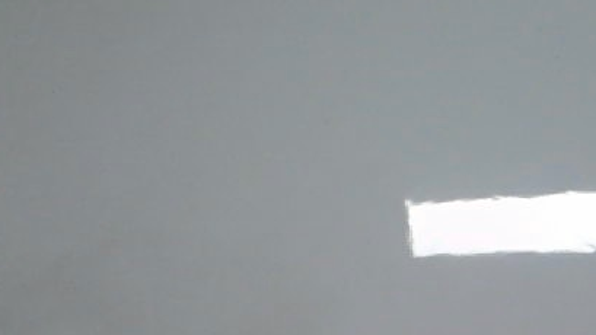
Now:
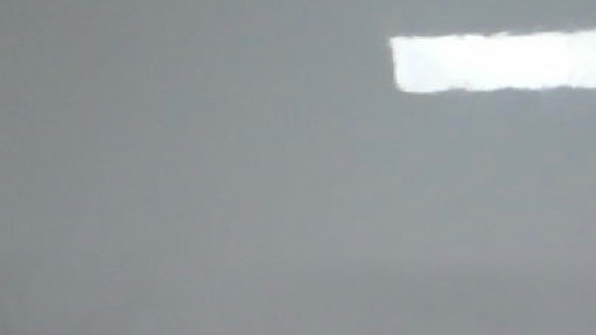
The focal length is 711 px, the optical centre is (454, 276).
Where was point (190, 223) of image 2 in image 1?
[180, 165]
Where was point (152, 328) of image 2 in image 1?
[130, 265]
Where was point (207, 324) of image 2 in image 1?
[189, 258]
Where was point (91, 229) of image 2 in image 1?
[79, 175]
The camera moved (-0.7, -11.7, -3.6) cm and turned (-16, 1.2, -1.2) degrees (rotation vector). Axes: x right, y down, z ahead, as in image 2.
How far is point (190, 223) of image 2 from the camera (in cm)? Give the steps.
In image 1: (180, 165)
Lens distortion: small
With the camera's turn undone = (180, 165) rotated by (16, -1.2, 1.2) degrees = (142, -62)
Disparity in y = -62 − 223 = -285 px
Pixels from centre = -62 − 276 = -338 px
Depth = (focal length × move down − pixels from centre × move ahead) / disparity = (711 × (-11.7) − (-338) × (-3.6)) / (-285) = (-8318.7 − 1216.8) / (-285) = -9535.5 / (-285) = 33.5 cm
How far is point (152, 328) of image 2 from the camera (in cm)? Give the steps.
In image 1: (130, 265)
Lens distortion: small
With the camera's turn undone = (130, 265) rotated by (16, -1.2, 1.2) degrees = (99, 51)
Disparity in y = 51 − 328 = -277 px
Pixels from centre = 51 − 276 = -225 px
Depth = (focal length × move down − pixels from centre × move ahead) / disparity = (711 × (-11.7) − (-225) × (-3.6)) / (-277) = (-8318.7 − 810) / (-277) = -9128.7 / (-277) = 33.0 cm
